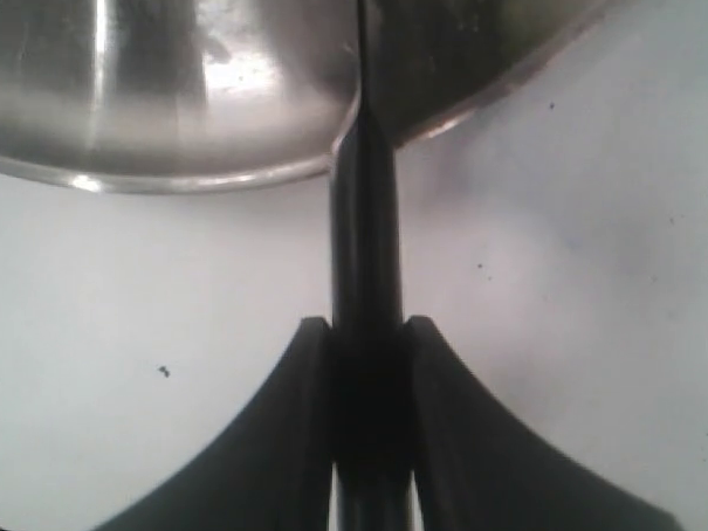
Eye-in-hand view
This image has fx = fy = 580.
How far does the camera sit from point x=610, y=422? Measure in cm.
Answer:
Roughly 15.0 centimeters.
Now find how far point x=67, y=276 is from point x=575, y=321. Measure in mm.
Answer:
Roughly 135 millimeters.
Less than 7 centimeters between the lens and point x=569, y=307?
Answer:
No.
